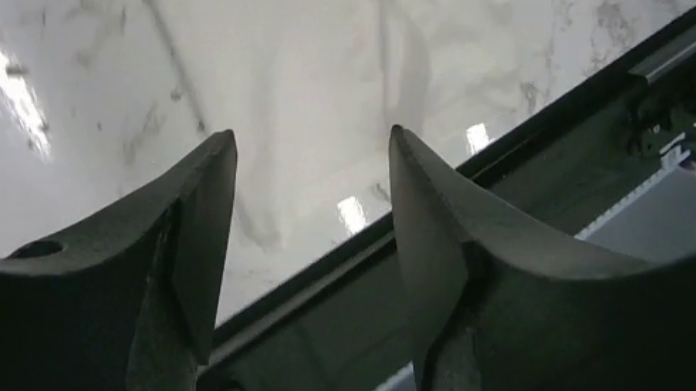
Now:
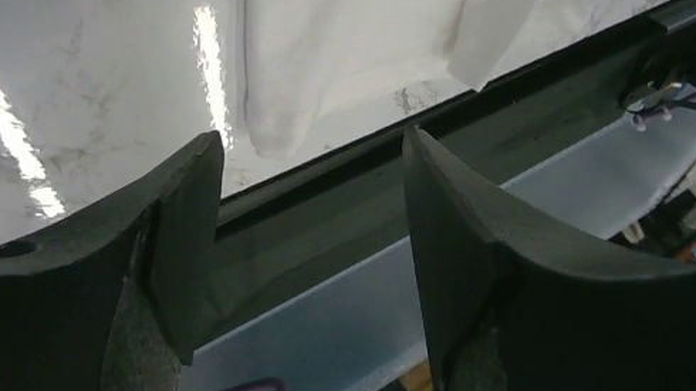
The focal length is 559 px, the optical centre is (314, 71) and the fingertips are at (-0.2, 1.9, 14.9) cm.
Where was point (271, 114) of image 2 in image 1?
[258, 219]
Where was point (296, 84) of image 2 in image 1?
[265, 193]
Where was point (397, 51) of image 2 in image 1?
[346, 158]
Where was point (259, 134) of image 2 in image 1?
[258, 237]
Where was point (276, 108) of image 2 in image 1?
[259, 213]
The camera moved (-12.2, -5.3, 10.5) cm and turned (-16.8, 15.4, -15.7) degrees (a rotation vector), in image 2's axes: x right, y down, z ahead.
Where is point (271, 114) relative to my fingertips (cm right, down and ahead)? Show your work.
Same point in image 1: (258, 219)
Lens distortion: small
Corrected for the turn = (258, 219) rotated by (16.8, -15.4, 15.7) degrees = (85, 15)
Parallax in x = 85 − 271 = -186 px
Pixels from centre = 85 − 314 = -229 px
Depth = (focal length × move right − pixels from centre × move ahead) / parallax = (559 × (-12.2) − (-229) × 10.5) / (-186) = (-6819.8 − (-2404.5)) / (-186) = -4415.3 / (-186) = 23.7 cm
Right of the camera = (x − centre x) × depth / focal length = (271 − 314) × 23.7 / 559 = -1.8 cm
Down from the camera = (y − centre y) × depth / focal length = (114 − 71) × 23.7 / 559 = 1.8 cm
From the fingertips = (right, down, depth) − fingertips = (-1.8, 1.8, 23.7) − (-0.2, 1.9, 14.9) = (-1.6, -0.1, 8.8) cm
Between the fingers? no
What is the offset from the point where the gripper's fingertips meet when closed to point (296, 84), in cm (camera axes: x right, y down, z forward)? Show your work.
Same point in image 1: (265, 193)
Lens distortion: small
Corrected for the turn = (265, 193) rotated by (16.8, -15.4, 15.7) degrees = (98, -9)
Parallax in x = 98 − 296 = -198 px
Pixels from centre = 98 − 314 = -216 px
Depth = (focal length × move right − pixels from centre × move ahead) / parallax = (559 × (-12.2) − (-216) × 10.5) / (-198) = (-6819.8 − (-2268)) / (-198) = -4551.8 / (-198) = 23.0 cm
Right of the camera = (x − centre x) × depth / focal length = (296 − 314) × 23.0 / 559 = -0.7 cm
Down from the camera = (y − centre y) × depth / focal length = (84 − 71) × 23.0 / 559 = 0.5 cm
From the fingertips = (right, down, depth) − fingertips = (-0.7, 0.5, 23.0) − (-0.2, 1.9, 14.9) = (-0.5, -1.4, 8.1) cm
Between the fingers? no
